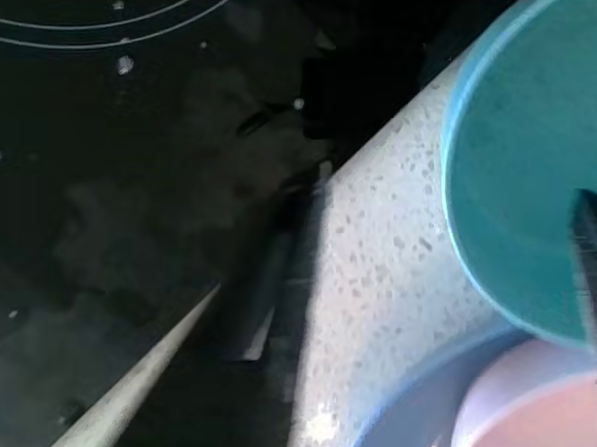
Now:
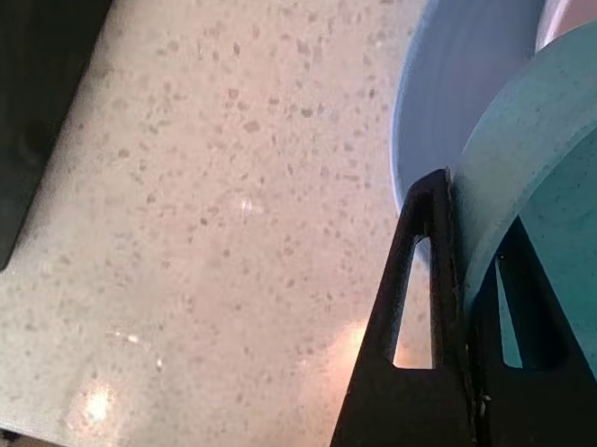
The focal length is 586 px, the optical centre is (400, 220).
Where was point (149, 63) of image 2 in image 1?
hidden
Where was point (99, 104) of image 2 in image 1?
[129, 395]
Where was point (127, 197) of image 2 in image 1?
out of view
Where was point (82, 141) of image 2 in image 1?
[105, 416]
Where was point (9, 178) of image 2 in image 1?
[37, 433]
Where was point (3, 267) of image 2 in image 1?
out of view
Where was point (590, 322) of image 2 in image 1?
out of view
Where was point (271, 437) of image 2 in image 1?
out of view
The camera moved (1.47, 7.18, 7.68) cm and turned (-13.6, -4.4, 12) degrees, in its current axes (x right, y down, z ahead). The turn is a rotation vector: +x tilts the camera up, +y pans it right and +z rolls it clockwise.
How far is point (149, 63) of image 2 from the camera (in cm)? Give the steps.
Same point in image 1: hidden, so can't triangulate
Depth by eye ~ 18.4 cm
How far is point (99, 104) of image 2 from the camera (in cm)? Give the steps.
Same point in image 1: (129, 395)
Lens distortion: small
With the camera's turn undone = (129, 395) rotated by (13.6, 4.4, -12) degrees = (218, 292)
Disparity in y = 292 - 104 = 188 px
Pixels from centre = 292 - 220 = 72 px
Depth = (focal length * move down - pixels from centre * move ahead) / disparity = (586 * 7.18 - 72 * 7.68) / 188 = (4207.48 - 552.96) / 188 = 3654.52 / 188 = 19.4 cm
